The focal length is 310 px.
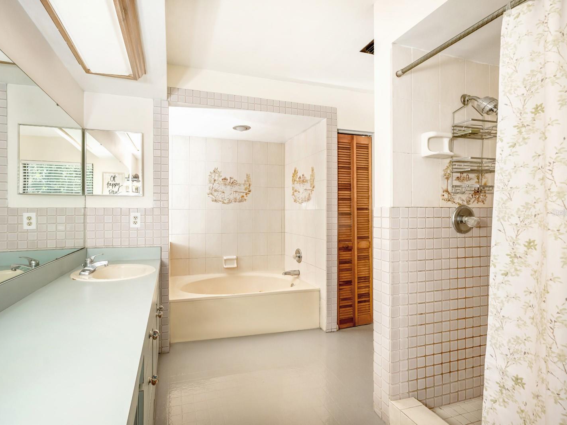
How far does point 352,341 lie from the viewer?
289cm

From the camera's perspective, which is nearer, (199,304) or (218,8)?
(218,8)

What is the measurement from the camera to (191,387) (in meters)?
2.04

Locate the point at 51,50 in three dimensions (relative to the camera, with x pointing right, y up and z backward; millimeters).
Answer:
(-1334, 931, -1725)

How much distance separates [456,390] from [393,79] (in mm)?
1868

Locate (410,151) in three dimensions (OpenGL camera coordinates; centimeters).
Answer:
(72, 35, -180)

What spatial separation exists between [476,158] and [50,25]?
2.41 meters

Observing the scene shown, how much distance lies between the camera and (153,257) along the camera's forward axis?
2.49 meters

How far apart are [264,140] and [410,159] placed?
7.73ft

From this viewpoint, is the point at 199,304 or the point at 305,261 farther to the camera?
the point at 305,261

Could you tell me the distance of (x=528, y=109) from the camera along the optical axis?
1136 mm

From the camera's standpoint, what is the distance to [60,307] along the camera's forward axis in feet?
3.90

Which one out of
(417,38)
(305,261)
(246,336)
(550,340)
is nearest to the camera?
(550,340)

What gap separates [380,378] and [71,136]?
2.51m

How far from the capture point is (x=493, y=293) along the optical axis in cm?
124

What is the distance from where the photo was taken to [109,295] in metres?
1.37

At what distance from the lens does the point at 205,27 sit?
211 cm

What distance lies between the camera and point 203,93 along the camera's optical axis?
2.64 metres

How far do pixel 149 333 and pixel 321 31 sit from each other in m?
2.19

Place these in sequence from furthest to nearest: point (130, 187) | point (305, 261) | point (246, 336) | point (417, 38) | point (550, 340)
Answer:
1. point (305, 261)
2. point (246, 336)
3. point (130, 187)
4. point (417, 38)
5. point (550, 340)

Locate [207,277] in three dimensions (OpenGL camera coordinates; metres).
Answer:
(-0.88, -0.75, -3.53)

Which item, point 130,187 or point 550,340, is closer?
point 550,340

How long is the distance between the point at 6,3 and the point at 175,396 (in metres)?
2.21
